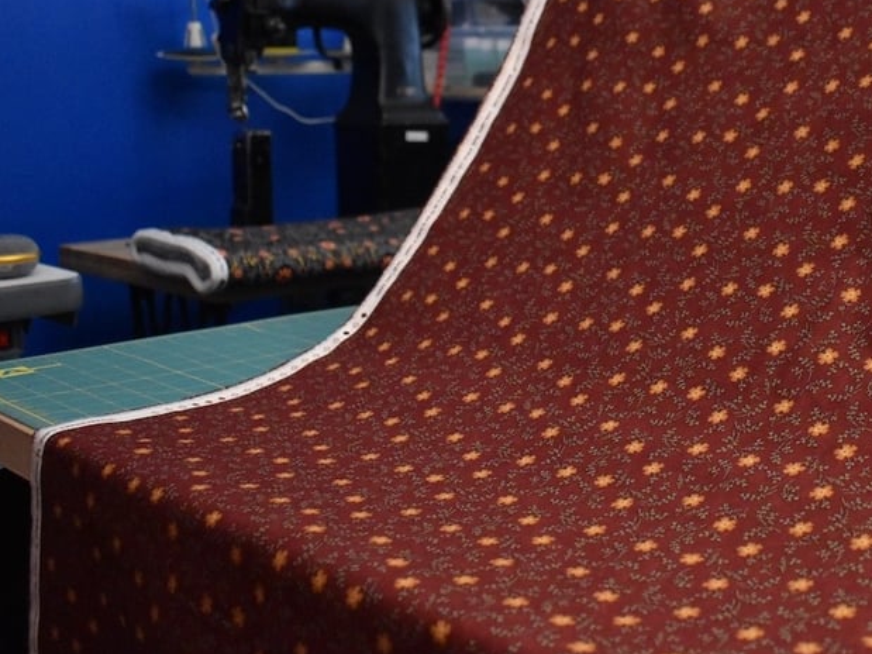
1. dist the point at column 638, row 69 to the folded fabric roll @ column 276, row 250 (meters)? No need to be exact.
Roughly 0.57 meters
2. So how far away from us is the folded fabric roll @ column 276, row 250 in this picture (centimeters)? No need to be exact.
Roughly 164 centimeters
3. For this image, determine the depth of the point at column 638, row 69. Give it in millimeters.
Roughly 1238 millimeters
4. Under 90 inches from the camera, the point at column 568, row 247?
Yes
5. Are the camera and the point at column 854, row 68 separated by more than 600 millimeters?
Yes
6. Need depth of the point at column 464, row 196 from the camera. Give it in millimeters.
Roughly 1273 millimeters
